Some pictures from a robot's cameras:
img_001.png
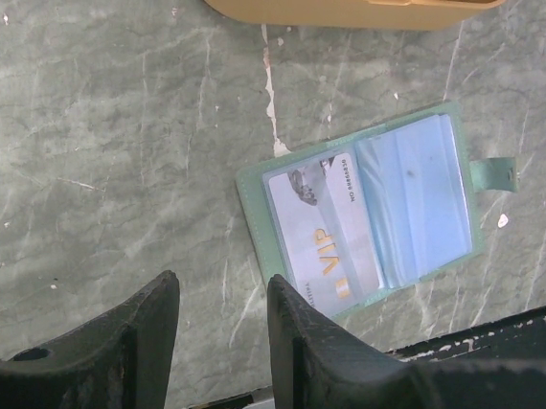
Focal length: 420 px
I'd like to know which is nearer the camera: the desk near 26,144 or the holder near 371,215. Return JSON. {"value": "desk"}
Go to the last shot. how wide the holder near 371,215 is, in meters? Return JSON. {"value_m": 0.100}
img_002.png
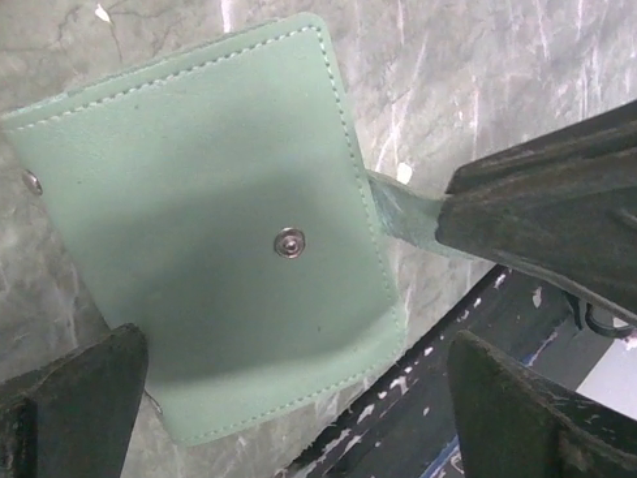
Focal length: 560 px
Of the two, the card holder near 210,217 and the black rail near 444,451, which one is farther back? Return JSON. {"value": "black rail"}
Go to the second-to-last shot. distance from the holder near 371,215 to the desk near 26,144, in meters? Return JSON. {"value_m": 0.187}
